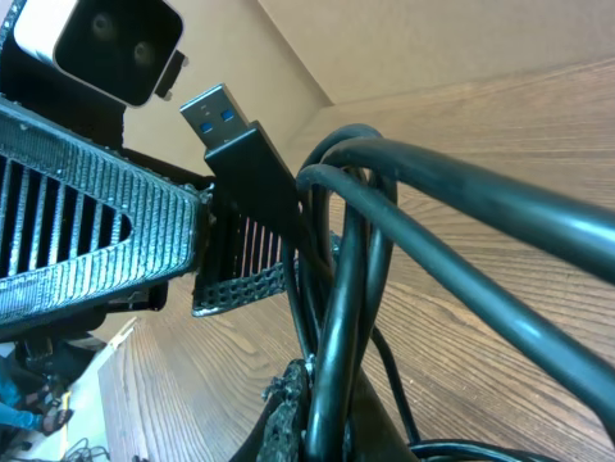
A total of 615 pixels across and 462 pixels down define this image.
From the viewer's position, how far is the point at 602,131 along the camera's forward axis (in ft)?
1.367

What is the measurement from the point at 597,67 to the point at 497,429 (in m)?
0.448

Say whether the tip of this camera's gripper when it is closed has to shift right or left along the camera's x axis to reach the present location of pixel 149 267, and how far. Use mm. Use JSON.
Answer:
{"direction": "left", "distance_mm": 38}

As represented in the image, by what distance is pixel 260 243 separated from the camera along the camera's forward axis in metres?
0.195

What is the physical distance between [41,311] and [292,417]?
0.059 metres

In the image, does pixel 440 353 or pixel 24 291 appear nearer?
pixel 24 291

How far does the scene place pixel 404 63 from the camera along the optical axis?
2.404ft

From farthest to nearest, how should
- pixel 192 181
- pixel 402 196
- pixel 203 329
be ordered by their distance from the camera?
pixel 203 329 → pixel 402 196 → pixel 192 181

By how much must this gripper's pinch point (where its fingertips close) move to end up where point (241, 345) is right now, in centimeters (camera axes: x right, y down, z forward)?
(-10.0, 13.1, 51.3)

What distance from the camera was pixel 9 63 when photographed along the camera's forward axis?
0.145m

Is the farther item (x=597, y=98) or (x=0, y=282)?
(x=597, y=98)

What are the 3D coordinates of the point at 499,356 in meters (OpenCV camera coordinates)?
(0.162, 0.106, 0.341)

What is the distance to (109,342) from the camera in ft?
3.060

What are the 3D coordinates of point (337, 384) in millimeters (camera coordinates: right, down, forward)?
(5, 27, 72)

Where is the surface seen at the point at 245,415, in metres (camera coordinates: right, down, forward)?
(-0.073, 0.220, 0.504)

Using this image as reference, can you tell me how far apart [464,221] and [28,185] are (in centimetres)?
44.5

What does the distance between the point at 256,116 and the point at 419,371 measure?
2.587 feet

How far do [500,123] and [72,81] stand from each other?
1.710 feet

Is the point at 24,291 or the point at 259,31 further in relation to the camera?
the point at 259,31

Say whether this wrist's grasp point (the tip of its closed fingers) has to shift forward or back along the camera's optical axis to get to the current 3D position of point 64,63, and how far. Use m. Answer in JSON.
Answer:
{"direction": "forward", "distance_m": 0.049}

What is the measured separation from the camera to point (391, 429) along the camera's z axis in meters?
0.062

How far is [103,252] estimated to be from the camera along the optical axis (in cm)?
8.7

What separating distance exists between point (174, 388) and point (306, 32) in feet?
2.361

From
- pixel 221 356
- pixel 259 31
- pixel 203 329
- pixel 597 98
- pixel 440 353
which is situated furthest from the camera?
pixel 259 31

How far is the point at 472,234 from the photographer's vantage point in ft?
1.471

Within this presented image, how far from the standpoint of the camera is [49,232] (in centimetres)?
9.2

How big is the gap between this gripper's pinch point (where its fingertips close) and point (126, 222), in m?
0.057
